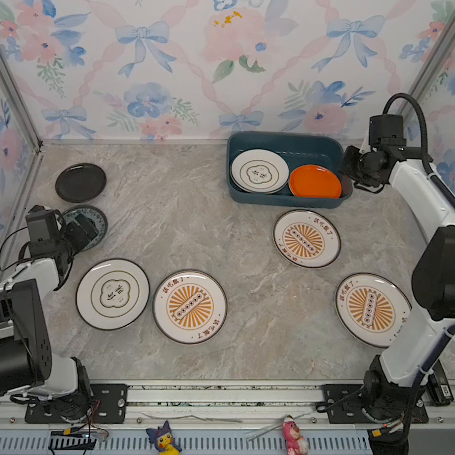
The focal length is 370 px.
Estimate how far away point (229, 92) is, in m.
1.12
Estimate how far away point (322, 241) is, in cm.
99.6
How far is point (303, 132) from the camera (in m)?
1.24
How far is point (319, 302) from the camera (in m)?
0.90
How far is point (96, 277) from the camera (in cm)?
92.4
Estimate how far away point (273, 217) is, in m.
1.05
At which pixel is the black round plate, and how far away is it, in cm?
(82, 181), 111.4 cm
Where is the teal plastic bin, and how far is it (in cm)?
(296, 148), 116.1 cm
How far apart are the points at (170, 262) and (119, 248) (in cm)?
14.4
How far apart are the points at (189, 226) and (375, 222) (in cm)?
52.8
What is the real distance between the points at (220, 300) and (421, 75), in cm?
84.7
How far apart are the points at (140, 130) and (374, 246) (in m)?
0.79
